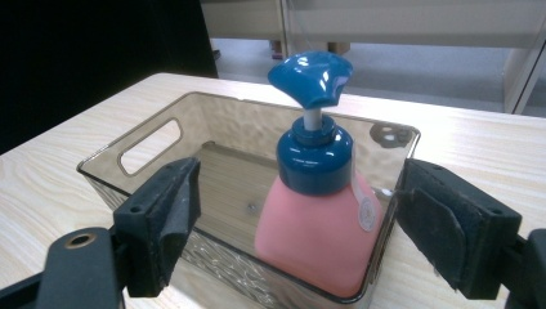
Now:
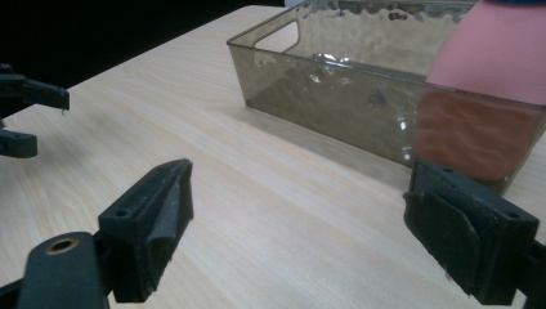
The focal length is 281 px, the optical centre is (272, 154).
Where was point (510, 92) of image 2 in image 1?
[317, 273]
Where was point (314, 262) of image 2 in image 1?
out of view
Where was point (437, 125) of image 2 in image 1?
[272, 285]
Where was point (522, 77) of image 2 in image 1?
[323, 260]
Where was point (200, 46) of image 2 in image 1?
[93, 130]
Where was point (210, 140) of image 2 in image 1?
hidden
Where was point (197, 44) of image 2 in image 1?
[92, 126]
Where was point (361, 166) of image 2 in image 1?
out of view
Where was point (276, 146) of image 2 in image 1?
hidden
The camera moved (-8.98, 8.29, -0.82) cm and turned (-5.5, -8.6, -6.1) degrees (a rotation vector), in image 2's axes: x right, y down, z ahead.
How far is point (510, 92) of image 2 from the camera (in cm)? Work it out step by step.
In image 1: (317, 273)
Lens distortion: small
With the camera's turn undone = (317, 273) rotated by (5.5, 8.6, 6.1) degrees = (347, 252)
Parallax in x = 347 - 510 = -163 px
Pixels from centre = 347 - 272 = 75 px
Depth = (focal length * move right - pixels from centre * move ahead) / parallax = (281 * (-8.98) - 75 * (-0.82)) / (-163) = (-2523.38 - (-61.5)) / (-163) = -2461.88 / (-163) = 15.1 cm
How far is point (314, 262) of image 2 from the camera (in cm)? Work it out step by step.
In image 1: out of view, so can't triangulate
Depth by eye ≈ 17.8 cm
